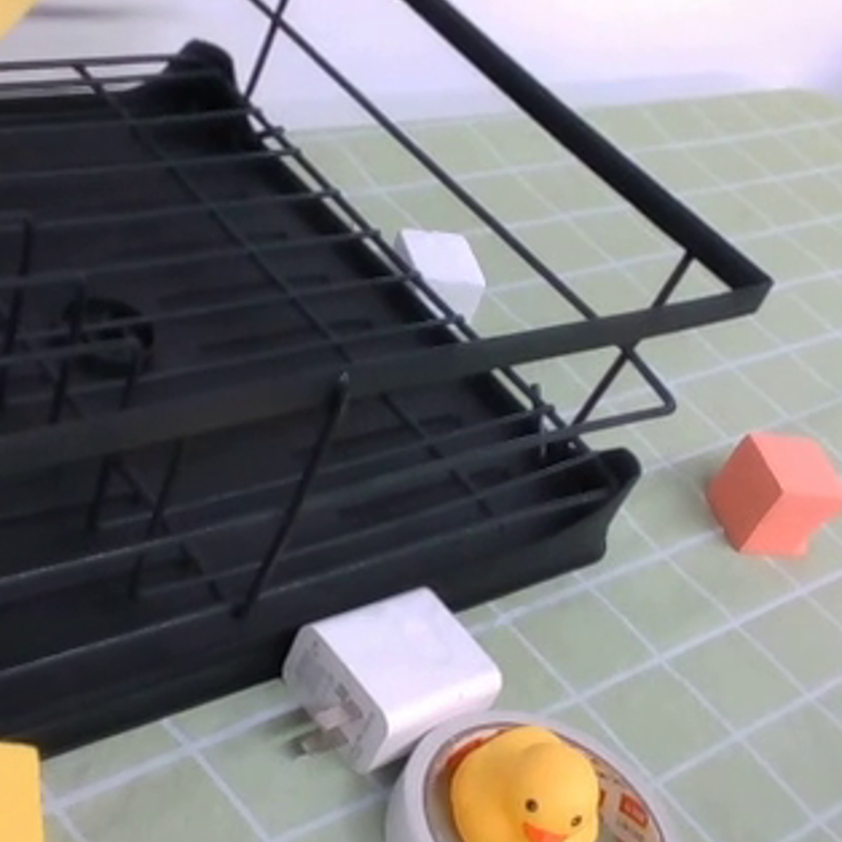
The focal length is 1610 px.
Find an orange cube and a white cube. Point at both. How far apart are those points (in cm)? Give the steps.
Orange cube: pixel (773, 494), depth: about 66.3 cm
White cube: pixel (441, 256), depth: about 69.3 cm
Difference across the image: about 17.0 cm
Depth difference = 69.3 - 66.3 = 3.0 cm
Straight-line distance = sqrt(difference across the image^2 + depth difference^2) = sqrt(17.0^2 + 3.0^2) = 17.3 cm
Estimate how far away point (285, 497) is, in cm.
57.5
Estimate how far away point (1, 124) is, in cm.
67.2
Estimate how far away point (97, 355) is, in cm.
58.8
